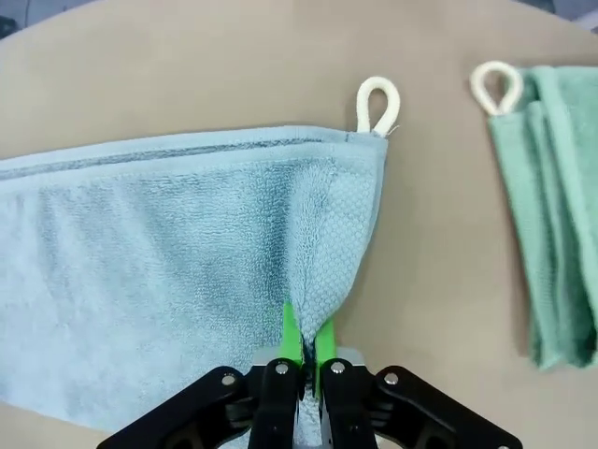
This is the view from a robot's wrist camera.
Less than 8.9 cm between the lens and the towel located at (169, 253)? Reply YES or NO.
NO
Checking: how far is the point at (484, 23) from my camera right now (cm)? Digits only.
14.7
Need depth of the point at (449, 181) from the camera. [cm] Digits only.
15.9
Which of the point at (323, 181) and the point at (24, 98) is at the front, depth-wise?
point at (323, 181)
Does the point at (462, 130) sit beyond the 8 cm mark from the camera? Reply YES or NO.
YES
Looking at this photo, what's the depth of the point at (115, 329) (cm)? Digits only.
16.5
